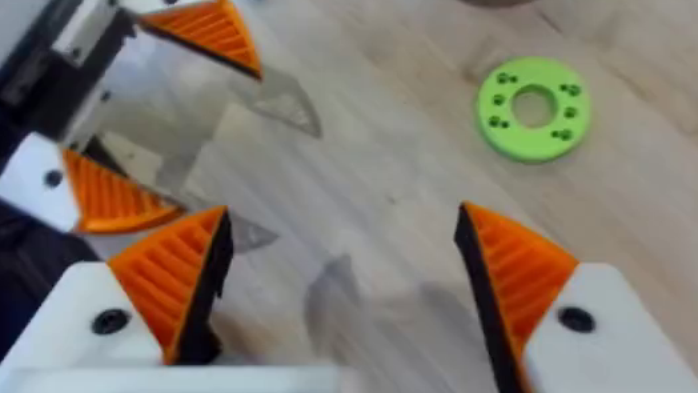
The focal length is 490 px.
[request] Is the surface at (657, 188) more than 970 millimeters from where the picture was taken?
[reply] nope
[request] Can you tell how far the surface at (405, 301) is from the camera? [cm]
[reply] 41.7 centimeters
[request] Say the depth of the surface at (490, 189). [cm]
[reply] 41.7 centimeters
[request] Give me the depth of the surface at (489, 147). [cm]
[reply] 42.0 centimeters
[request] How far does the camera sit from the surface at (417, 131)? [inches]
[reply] 16.9 inches
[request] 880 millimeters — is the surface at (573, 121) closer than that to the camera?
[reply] yep
